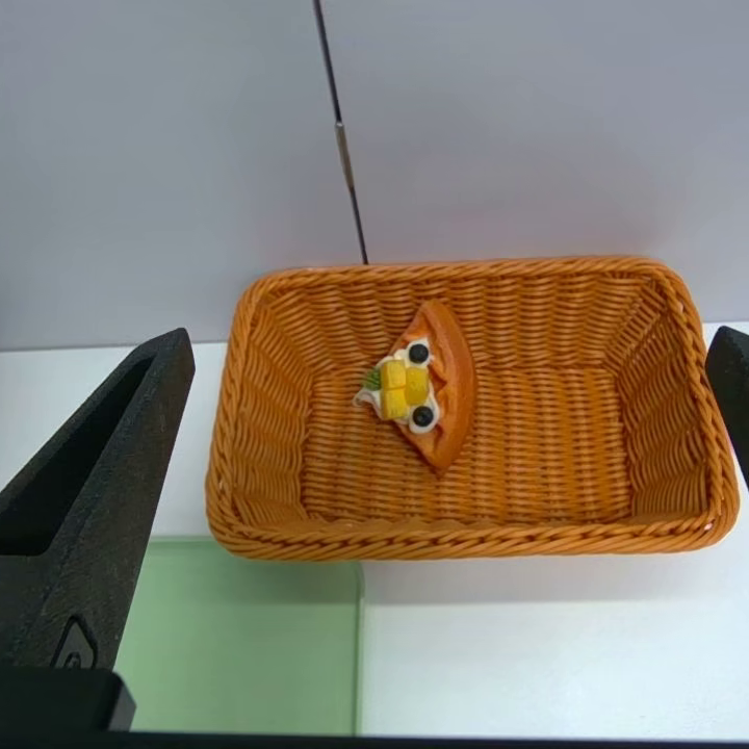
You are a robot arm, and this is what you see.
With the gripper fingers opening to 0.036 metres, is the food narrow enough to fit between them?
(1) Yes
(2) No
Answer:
(2)
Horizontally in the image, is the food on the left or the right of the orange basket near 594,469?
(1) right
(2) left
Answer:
(2)
